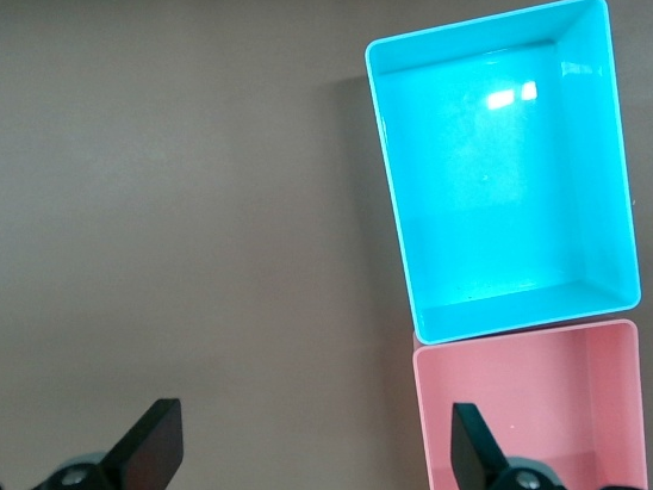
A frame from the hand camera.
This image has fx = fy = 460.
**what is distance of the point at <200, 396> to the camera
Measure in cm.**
about 62.1 centimetres

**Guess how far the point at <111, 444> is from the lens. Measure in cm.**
about 63.9 centimetres

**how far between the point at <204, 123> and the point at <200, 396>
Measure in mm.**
about 356 millimetres

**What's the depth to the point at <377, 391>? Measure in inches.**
about 23.6 inches

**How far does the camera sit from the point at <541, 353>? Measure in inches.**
about 22.8 inches

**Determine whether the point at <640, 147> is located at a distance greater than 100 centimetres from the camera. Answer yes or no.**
no

